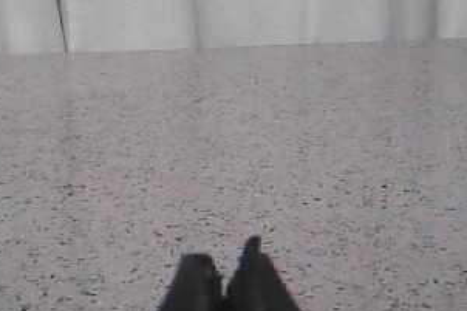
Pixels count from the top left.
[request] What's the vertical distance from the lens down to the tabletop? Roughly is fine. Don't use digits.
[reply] Seventeen centimetres.
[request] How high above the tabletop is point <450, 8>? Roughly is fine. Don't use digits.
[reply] Three centimetres.
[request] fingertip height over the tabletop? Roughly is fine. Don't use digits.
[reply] Ten centimetres.
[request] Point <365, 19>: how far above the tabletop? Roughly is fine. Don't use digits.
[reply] Two centimetres.
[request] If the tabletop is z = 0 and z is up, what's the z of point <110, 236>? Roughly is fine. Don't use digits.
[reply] Zero centimetres.
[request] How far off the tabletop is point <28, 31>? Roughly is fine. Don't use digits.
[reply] Two centimetres.
